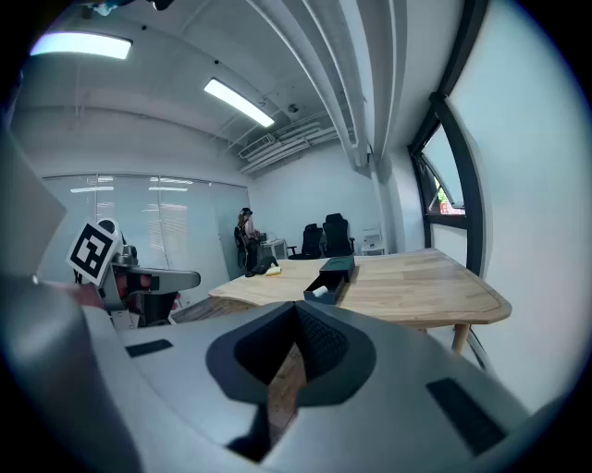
> depth check: the spot at (394, 139) vs the box, which is farther
Answer in a sentence.
Seen from the camera, of the spot at (394, 139) and the box the further one is the spot at (394, 139).
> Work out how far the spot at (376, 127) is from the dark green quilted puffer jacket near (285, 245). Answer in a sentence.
I can't spot any dark green quilted puffer jacket.
